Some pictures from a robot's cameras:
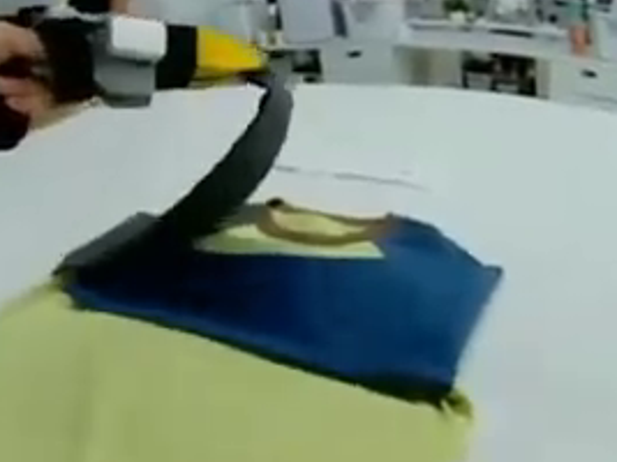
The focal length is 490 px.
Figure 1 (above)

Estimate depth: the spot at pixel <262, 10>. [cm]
271.9 cm.
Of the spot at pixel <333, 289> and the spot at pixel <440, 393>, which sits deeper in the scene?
The spot at pixel <333, 289>.
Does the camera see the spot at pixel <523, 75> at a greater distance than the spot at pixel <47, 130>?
Yes.
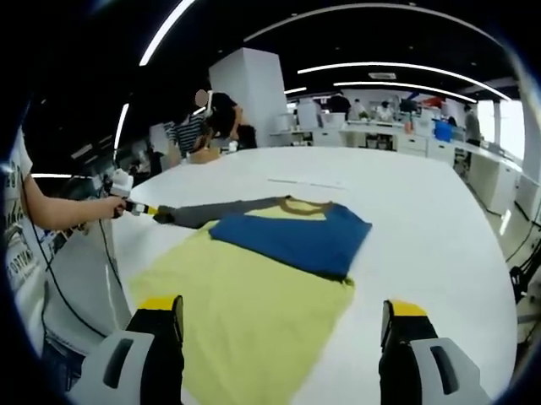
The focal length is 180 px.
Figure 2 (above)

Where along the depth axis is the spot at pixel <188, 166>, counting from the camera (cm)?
136.0 cm.
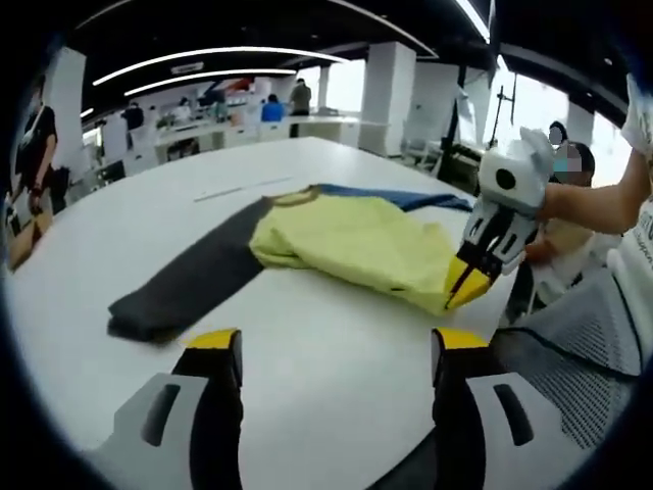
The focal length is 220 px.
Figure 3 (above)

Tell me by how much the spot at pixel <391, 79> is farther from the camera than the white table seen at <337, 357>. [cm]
310.5 cm.
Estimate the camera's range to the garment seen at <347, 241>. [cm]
33.3 cm.
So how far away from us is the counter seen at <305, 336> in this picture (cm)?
20.2 cm.
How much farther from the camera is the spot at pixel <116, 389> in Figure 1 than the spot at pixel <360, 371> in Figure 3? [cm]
8.8 cm.
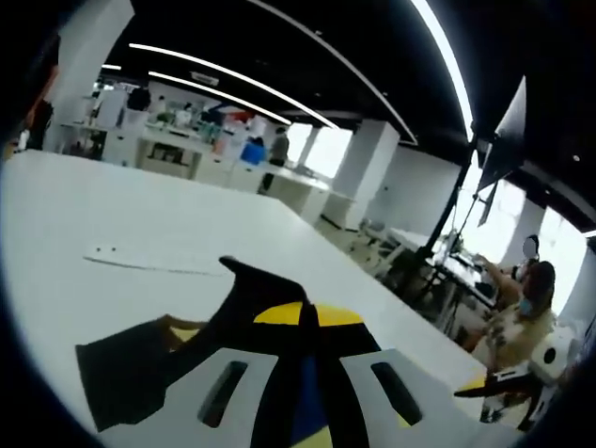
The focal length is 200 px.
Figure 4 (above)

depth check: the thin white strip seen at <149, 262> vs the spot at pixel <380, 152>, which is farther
The spot at pixel <380, 152>.
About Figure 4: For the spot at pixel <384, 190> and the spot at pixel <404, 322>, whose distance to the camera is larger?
The spot at pixel <384, 190>.
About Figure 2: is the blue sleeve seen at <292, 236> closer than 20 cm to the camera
No.
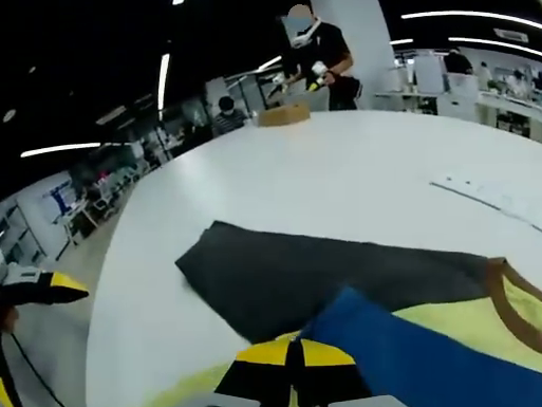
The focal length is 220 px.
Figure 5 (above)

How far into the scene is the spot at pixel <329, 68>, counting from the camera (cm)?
116.4 cm.
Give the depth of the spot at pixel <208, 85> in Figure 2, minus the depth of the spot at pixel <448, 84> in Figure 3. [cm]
-50.7 cm.
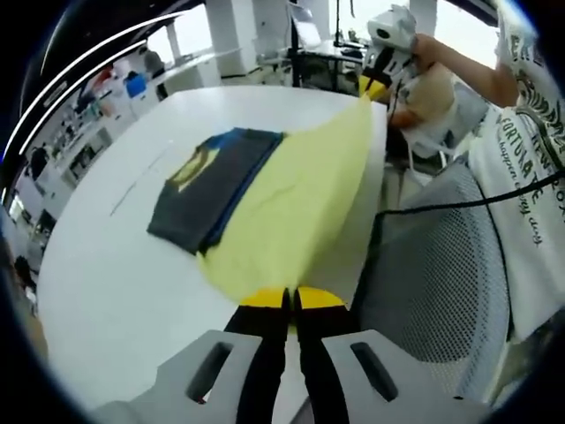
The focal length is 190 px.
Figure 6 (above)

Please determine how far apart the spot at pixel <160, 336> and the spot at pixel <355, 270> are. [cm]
31.7 cm.
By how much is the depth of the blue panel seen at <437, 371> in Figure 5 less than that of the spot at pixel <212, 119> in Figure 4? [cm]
452.8 cm.
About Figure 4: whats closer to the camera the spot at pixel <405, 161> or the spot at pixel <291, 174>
The spot at pixel <291, 174>.
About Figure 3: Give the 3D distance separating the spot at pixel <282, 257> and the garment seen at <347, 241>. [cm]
10.4 cm.
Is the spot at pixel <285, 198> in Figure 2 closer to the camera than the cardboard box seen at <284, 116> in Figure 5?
Yes.
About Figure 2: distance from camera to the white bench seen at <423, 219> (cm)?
29.0 cm.
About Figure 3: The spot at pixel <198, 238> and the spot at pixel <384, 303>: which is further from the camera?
The spot at pixel <198, 238>.
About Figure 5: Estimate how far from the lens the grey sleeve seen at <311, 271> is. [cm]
20.4 cm.
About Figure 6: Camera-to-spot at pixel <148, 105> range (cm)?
155.5 cm.
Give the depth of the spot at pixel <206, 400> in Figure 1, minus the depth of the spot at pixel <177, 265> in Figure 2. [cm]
-5.5 cm.
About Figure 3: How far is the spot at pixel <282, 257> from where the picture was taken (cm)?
28.5 cm.
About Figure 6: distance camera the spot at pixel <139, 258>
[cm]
26.2 cm.
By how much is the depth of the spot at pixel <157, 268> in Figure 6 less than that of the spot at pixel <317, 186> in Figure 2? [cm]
27.4 cm.
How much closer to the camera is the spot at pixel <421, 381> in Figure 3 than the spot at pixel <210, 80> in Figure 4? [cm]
383.7 cm.
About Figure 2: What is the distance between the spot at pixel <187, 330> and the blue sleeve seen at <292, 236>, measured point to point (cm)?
23.6 cm.
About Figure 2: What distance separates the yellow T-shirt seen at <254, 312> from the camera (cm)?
20.7 cm.
